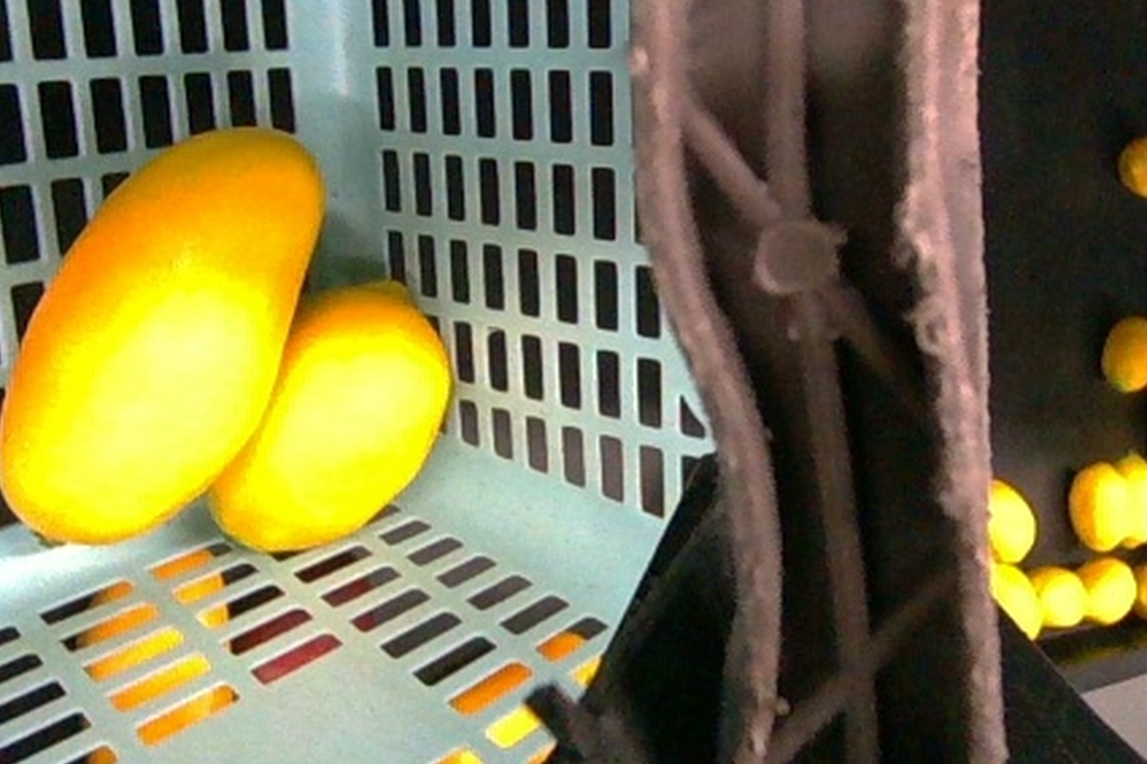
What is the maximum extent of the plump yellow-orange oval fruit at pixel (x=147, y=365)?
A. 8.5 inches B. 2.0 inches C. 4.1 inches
C. 4.1 inches
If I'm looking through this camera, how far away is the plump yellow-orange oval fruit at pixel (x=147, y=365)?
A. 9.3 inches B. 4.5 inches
A. 9.3 inches
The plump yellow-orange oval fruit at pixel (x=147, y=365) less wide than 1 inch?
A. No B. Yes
A. No
